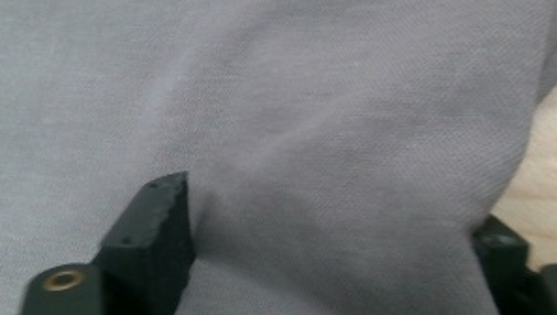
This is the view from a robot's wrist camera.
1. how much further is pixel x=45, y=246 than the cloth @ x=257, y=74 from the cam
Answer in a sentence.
My estimate is 2.2 centimetres.
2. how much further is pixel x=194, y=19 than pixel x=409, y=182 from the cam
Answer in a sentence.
My estimate is 4.3 centimetres.
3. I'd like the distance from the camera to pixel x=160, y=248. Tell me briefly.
Somewhere near 7.3 centimetres.
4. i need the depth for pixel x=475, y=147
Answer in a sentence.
It's roughly 8.1 centimetres from the lens.
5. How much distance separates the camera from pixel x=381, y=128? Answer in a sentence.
I'd say 8.7 centimetres.
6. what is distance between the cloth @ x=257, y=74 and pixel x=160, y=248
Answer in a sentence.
I get 5.3 centimetres.
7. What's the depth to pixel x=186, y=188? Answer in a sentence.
Pixel x=186, y=188 sits about 9.1 centimetres away.
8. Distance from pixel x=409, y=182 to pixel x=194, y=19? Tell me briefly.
Roughly 8.2 centimetres in a straight line.
